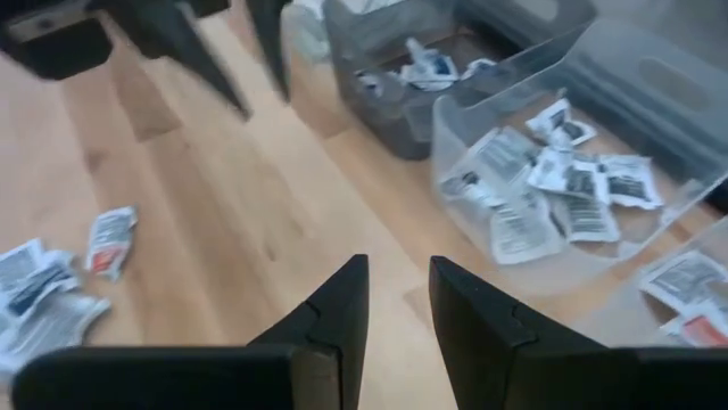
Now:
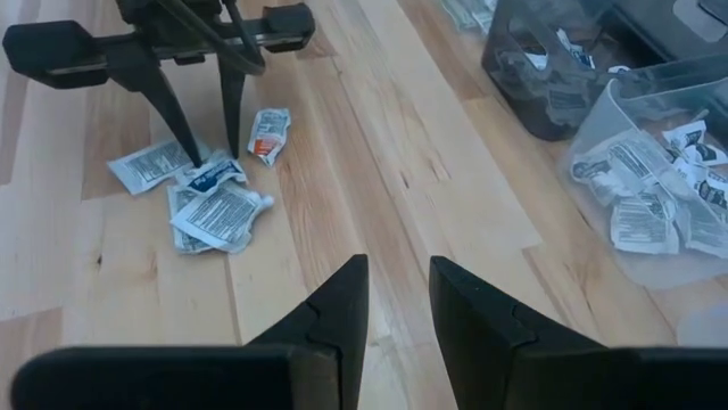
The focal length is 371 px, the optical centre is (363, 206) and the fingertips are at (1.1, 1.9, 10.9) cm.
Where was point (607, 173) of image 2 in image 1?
[478, 184]
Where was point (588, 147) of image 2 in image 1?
[452, 161]
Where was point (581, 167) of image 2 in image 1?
[452, 184]
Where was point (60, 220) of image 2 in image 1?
out of view
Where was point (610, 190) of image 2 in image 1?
[482, 203]
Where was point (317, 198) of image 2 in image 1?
[177, 303]
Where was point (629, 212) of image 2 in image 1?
[507, 220]
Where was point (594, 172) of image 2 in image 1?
[465, 186]
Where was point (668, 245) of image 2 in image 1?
[550, 245]
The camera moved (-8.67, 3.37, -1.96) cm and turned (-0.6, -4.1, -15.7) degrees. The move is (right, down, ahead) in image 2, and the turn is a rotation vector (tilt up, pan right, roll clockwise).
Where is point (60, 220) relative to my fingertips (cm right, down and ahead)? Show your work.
Match in image 1: out of view, so can't triangulate
Depth by eye ≈ 24.4 cm
Right of the camera ≈ -20.2 cm
Down from the camera ≈ 0.9 cm
From the fingertips = (right, down, depth) - fingertips = (-20.2, 0.9, 24.4) - (1.1, 1.9, 10.9) = (-21.3, -1.0, 13.5) cm
Would the fingertips close on that exact spot? no
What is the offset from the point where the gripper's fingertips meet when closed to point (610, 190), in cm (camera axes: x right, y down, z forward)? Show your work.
Match in image 1: (482, 203)
Lens distortion: small
Without the rotation = (482, 203) rotated by (0.6, 4.1, 15.7) degrees = (508, 236)
Parallax in x = 508 - 610 = -102 px
Pixels from centre = 508 - 363 = 145 px
Depth = (focal length · move right - pixels from centre · move ahead) / parallax = (371 · (-8.67) - 145 · (-1.96)) / (-102) = (-3216.57 - (-284.2)) / (-102) = -2932.37 / (-102) = 28.7 cm
Right of the camera ≈ 19.3 cm
Down from the camera ≈ -1.2 cm
From the fingertips = (right, down, depth) - fingertips = (19.3, -1.2, 28.7) - (1.1, 1.9, 10.9) = (18.2, -3.1, 17.8) cm
Would the fingertips close on that exact spot? no
